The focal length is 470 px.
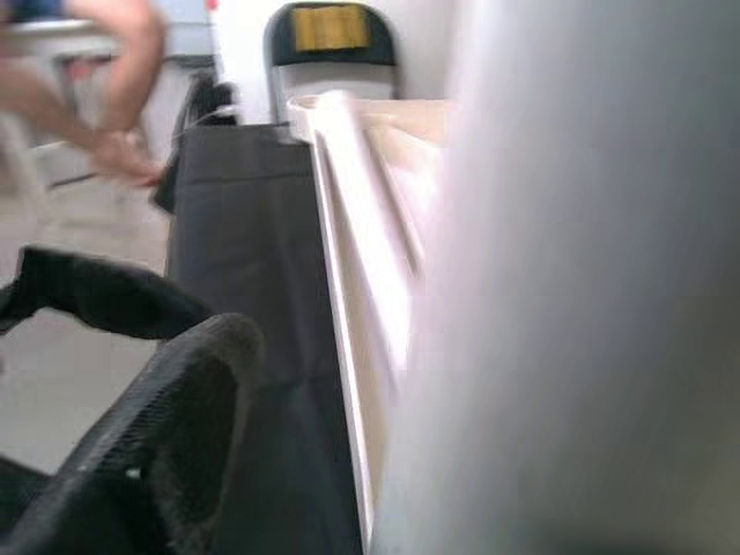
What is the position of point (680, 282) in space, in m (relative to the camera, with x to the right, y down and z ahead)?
(0.059, 0.002, 0.089)

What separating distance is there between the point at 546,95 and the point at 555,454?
7.5 centimetres

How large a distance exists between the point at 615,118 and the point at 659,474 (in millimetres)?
66

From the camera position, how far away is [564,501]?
0.066 m

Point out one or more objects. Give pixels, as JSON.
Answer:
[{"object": "chair", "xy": [330, 34]}]

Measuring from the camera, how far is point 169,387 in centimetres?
6.9

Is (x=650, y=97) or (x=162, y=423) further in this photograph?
(x=650, y=97)

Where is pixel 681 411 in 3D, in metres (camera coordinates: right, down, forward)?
(0.042, 0.019, 0.063)

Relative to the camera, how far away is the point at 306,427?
209mm

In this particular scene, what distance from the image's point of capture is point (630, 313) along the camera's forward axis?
0.092 m

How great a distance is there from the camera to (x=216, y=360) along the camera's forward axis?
0.077 metres

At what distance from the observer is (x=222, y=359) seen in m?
0.078

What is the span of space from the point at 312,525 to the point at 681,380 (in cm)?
15.4

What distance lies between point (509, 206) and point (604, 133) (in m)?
0.024

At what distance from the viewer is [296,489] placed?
0.187 m

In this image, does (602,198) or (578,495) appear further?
(602,198)

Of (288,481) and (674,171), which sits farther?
(288,481)

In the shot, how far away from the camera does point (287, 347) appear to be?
246mm
